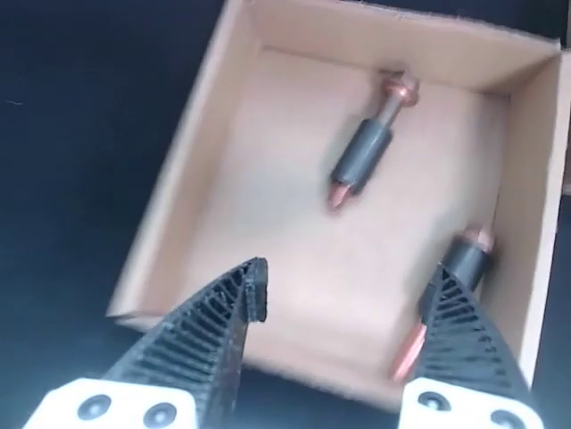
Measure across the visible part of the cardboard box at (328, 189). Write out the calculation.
Real size ≈ 15.2 cm
Edge pixels: (170, 151), (552, 244)
Size in the image = sqrt((552 - 170)^2 + (244 - 151)^2) = 393 px
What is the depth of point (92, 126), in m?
0.212
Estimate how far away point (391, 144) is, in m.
0.199
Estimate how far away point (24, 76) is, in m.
0.219
